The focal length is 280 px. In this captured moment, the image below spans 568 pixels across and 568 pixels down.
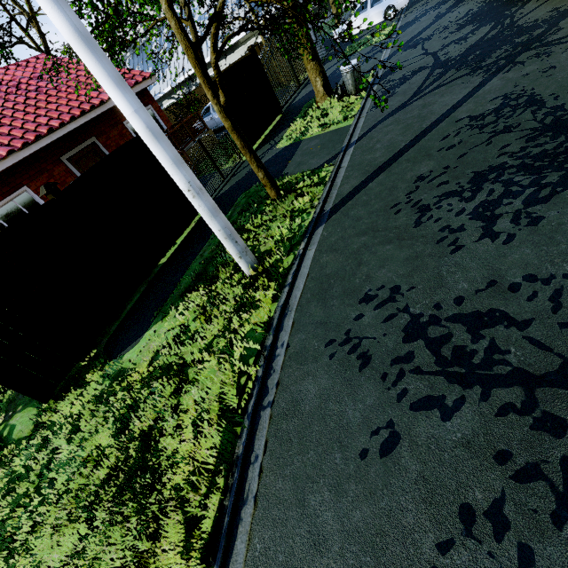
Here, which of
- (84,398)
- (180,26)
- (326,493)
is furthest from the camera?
(84,398)

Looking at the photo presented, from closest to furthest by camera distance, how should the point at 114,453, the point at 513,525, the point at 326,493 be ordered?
the point at 513,525 < the point at 326,493 < the point at 114,453

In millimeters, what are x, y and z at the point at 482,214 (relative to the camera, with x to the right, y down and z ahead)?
(2536, -891, 3631)

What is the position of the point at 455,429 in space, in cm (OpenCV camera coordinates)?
(137, 116, 227)

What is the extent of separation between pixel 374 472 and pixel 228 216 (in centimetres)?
646

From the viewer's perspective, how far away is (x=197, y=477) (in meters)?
2.77

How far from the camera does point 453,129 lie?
17.5 feet

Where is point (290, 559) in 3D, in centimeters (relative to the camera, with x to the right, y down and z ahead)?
(5, 214, 221)

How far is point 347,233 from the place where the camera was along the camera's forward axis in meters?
4.70

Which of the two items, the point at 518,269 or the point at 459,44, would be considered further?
the point at 459,44

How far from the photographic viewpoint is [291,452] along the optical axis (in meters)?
2.76

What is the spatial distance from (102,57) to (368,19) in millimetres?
20607

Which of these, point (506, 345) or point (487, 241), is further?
point (487, 241)

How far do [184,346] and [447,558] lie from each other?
13.0 feet

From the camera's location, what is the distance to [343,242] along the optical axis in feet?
15.1

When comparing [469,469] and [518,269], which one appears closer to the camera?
[469,469]

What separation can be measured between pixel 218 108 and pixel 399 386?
18.1ft

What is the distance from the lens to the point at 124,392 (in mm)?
4477

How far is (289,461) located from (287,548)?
61 centimetres

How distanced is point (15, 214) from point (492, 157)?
12855 mm

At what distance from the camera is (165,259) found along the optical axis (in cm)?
739

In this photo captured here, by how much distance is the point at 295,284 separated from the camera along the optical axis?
447cm

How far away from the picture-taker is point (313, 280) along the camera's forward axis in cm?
433
